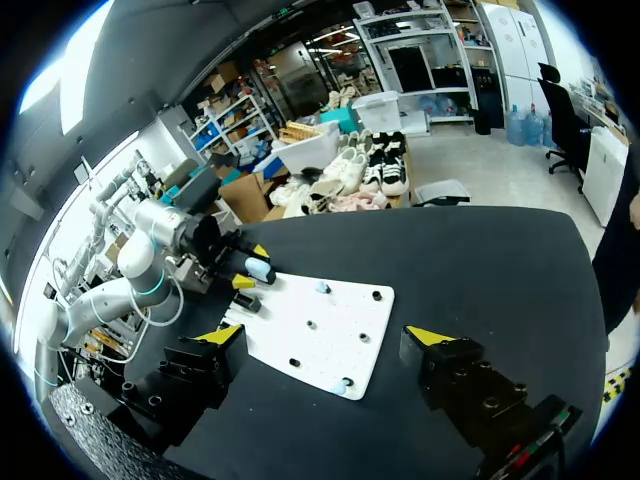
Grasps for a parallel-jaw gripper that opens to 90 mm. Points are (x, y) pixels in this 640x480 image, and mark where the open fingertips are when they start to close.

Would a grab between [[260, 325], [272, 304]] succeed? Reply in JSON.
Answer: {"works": false, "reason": "misses"}

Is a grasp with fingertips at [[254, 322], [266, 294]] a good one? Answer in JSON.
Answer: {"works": true}

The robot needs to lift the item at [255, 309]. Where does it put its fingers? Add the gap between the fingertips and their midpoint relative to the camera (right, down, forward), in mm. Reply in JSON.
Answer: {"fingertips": [[254, 318], [264, 297]], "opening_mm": 41, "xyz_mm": [-113, 99, 345]}

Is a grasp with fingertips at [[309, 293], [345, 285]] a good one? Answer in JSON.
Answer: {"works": false, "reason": "slips"}

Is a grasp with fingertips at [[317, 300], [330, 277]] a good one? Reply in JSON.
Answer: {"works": true}

